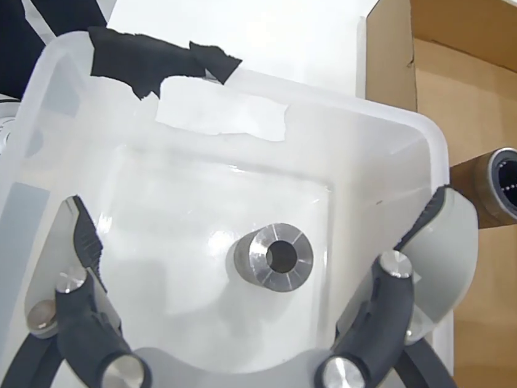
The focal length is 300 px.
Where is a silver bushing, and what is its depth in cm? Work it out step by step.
Location: (275, 264)
Edge pixels: (273, 223), (273, 290)
Size in pixels = 290 - 223 = 67 px
Actual size: about 3.7 cm
Distance = focal length * actual size / size in pixels = 300 * 3.7 / 67 = 16.6 cm
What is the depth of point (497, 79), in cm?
30.6
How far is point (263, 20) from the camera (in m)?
0.275
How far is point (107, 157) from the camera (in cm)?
21.2
